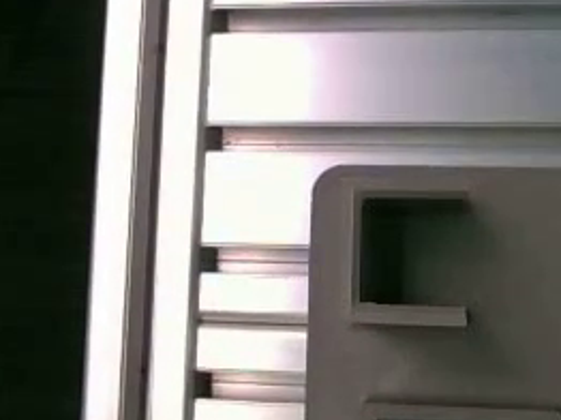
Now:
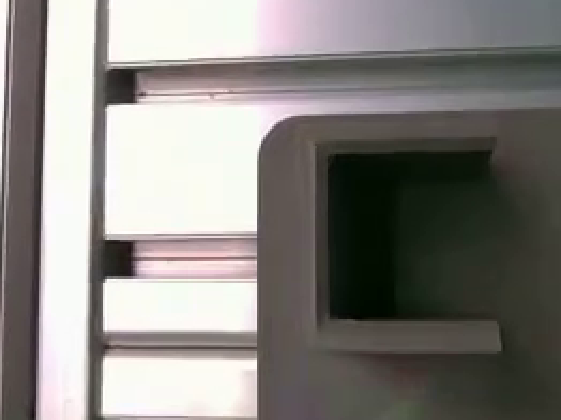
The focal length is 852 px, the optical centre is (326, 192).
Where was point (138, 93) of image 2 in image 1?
[224, 142]
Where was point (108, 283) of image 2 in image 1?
[203, 277]
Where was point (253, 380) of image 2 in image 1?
[304, 345]
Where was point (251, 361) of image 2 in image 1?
[302, 332]
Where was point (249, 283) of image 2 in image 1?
[302, 279]
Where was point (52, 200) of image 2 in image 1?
[166, 216]
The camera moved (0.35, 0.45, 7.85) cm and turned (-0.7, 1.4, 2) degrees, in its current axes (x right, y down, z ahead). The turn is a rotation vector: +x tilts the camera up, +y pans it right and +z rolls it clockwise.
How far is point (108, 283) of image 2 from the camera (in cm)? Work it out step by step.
In image 1: (203, 277)
Lens distortion: small
With the camera's turn undone = (203, 277) rotated by (0.7, -1.4, -2) degrees = (185, 271)
Shift in x = 185 − 108 = 77 px
Pixels from centre = 185 − 326 = -141 px
Depth = (focal length × move right − pixels from centre × move ahead) / shift = (852 × 0.35 − (-141) × 7.85) / 77 = (298.2 − (-1106.85)) / 77 = 1405.05 / 77 = 18.2 cm
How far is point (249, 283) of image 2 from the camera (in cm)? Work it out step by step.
In image 1: (302, 279)
Lens distortion: small
With the camera's turn undone = (302, 279) rotated by (0.7, -1.4, -2) degrees = (284, 270)
Shift in x = 284 − 249 = 35 px
Pixels from centre = 284 − 326 = -42 px
Depth = (focal length × move right − pixels from centre × move ahead) / shift = (852 × 0.35 − (-42) × 7.85) / 35 = (298.2 − (-329.7)) / 35 = 627.9 / 35 = 17.9 cm
